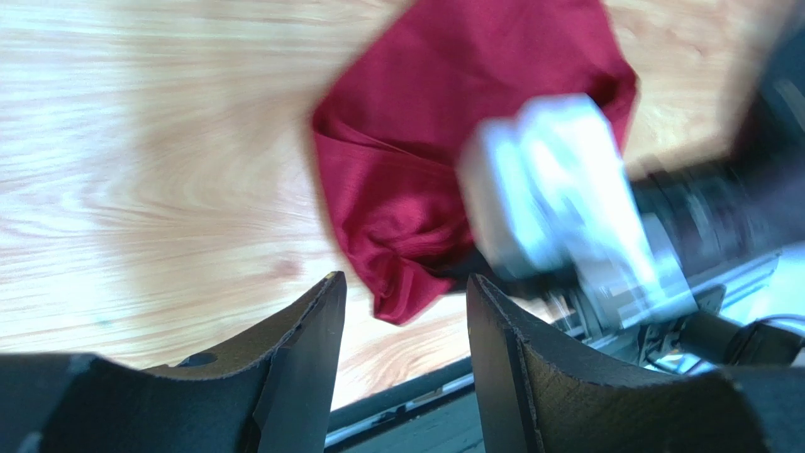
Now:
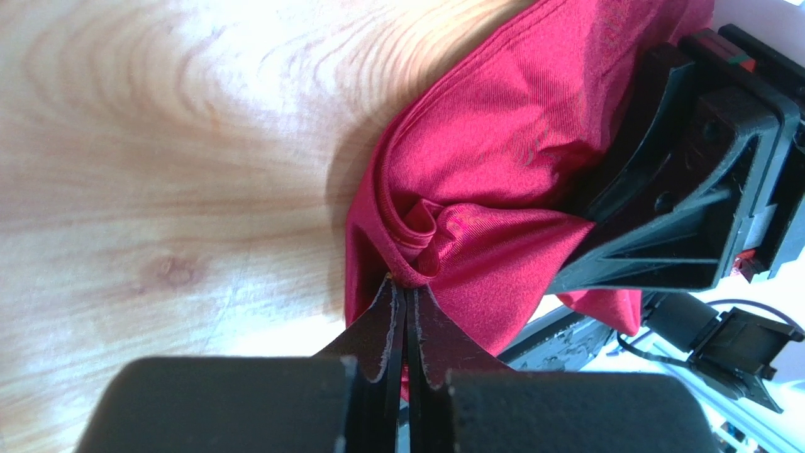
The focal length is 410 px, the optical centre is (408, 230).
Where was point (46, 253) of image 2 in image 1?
[242, 257]
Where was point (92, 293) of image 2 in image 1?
[256, 277]
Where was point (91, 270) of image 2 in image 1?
[256, 265]
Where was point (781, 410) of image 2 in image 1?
out of view
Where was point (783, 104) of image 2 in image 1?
moved
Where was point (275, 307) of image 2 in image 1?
hidden
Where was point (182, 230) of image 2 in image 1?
[290, 247]
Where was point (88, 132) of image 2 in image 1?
[258, 207]
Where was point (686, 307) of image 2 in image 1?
[718, 324]
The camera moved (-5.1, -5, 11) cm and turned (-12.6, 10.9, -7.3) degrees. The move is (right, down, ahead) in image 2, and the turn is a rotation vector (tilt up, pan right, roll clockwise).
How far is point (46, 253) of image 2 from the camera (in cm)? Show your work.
Same point in image 1: (242, 257)
Lens distortion: small
With the camera's turn undone = (242, 257) rotated by (12.6, -10.9, 7.3) degrees = (142, 135)
Shift in y = 135 - 253 = -118 px
Pixels from centre = 135 - 230 = -95 px
Depth = (focal length · move down - pixels from centre · move ahead) / shift = (410 · (-5) - (-95) · 11) / (-118) = (-2050 - (-1045)) / (-118) = -1005 / (-118) = 8.5 cm
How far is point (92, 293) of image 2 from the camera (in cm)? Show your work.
Same point in image 1: (256, 277)
Lens distortion: small
With the camera's turn undone = (256, 277) rotated by (12.6, -10.9, 7.3) degrees = (159, 159)
Shift in y = 159 - 293 = -134 px
Pixels from centre = 159 - 230 = -71 px
Depth = (focal length · move down - pixels from centre · move ahead) / shift = (410 · (-5) - (-71) · 11) / (-134) = (-2050 - (-781)) / (-134) = -1269 / (-134) = 9.5 cm
